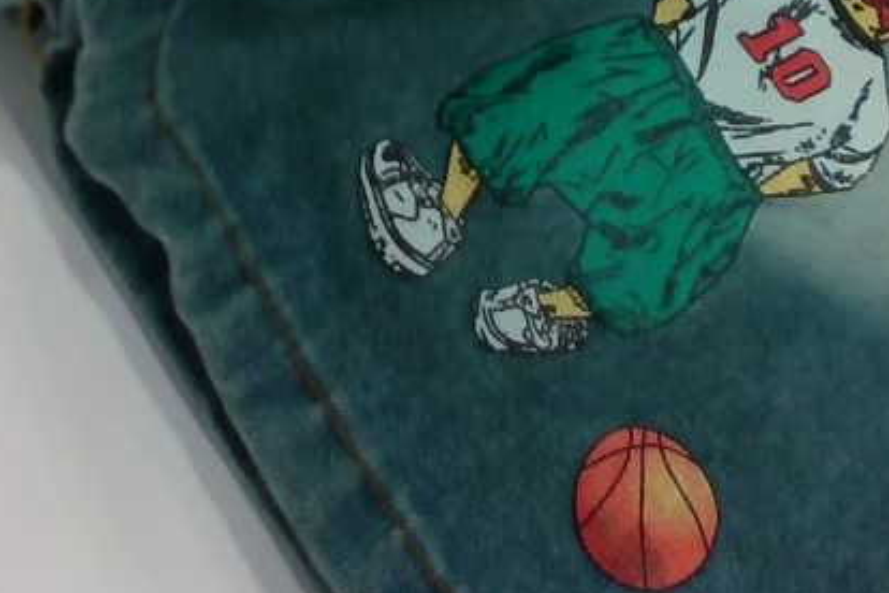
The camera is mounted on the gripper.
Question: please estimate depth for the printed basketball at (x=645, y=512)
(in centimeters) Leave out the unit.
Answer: 22.3

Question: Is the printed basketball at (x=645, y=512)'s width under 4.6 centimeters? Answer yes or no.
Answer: Yes.

